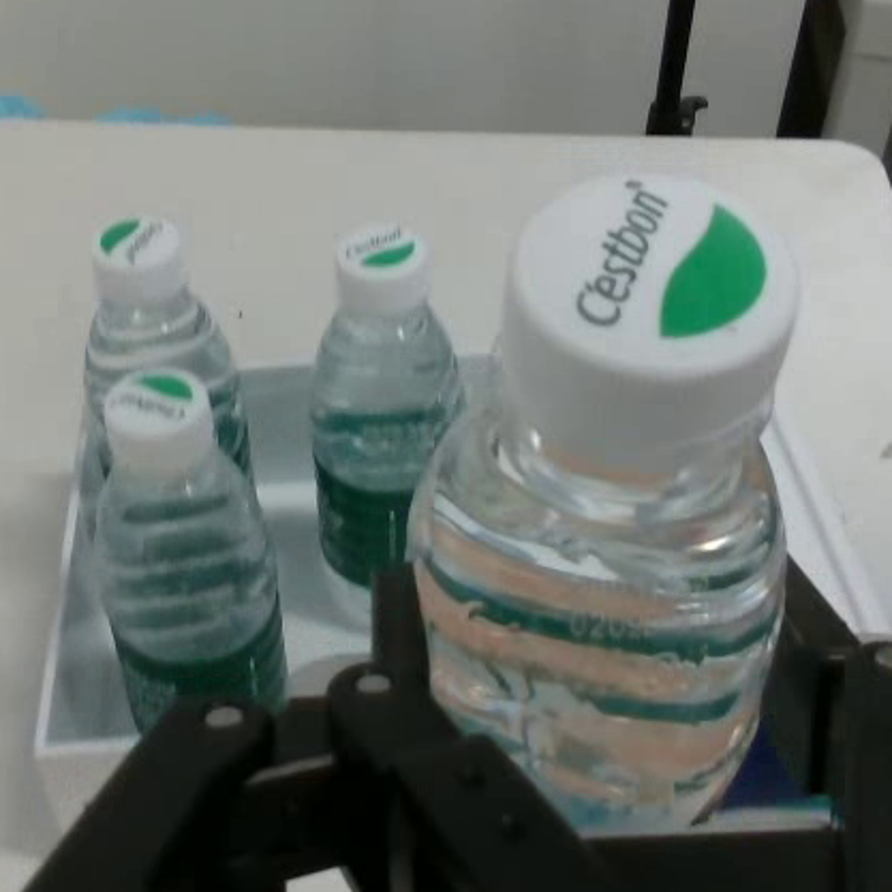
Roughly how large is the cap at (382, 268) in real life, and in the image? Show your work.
Physical size ≈ 3.2 cm
Opposite edges: (336, 268), (428, 268)
Apparent size = 428 − 336 = 92 px
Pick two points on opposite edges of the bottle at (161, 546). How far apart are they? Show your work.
Physical size ≈ 5.5 cm
Opposite edges: (97, 558), (266, 528)
Apparent size = √((266 − 97)² + (558 − 528)²) = 172 px
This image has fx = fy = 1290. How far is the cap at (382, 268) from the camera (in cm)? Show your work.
Distance from the camera = focal length × physical size ÷ apparent size = 1290 × 3.2 ÷ 92 = 44.9 cm
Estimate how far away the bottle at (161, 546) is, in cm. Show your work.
Distance from the camera = focal length × physical size ÷ apparent size = 1290 × 5.5 ÷ 172 = 41.2 cm
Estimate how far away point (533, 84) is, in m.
1.228
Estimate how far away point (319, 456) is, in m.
0.497
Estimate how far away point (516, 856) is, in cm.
10.4
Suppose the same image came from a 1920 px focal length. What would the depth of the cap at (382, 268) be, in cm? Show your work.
Distance from the camera = focal length × physical size ÷ apparent size = 1920 × 3.2 ÷ 92 = 66.8 cm
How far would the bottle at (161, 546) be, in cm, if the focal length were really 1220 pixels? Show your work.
Distance from the camera = focal length × physical size ÷ apparent size = 1220 × 5.5 ÷ 172 = 39.0 cm
